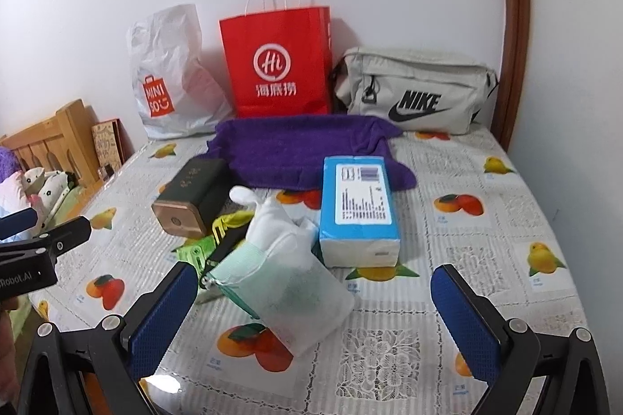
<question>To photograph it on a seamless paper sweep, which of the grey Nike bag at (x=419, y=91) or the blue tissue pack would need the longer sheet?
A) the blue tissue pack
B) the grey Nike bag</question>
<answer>B)</answer>
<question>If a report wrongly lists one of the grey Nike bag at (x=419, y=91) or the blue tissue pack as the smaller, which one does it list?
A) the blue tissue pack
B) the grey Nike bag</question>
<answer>B)</answer>
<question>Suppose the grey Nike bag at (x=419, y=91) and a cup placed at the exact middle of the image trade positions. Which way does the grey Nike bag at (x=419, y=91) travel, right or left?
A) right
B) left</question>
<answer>B)</answer>
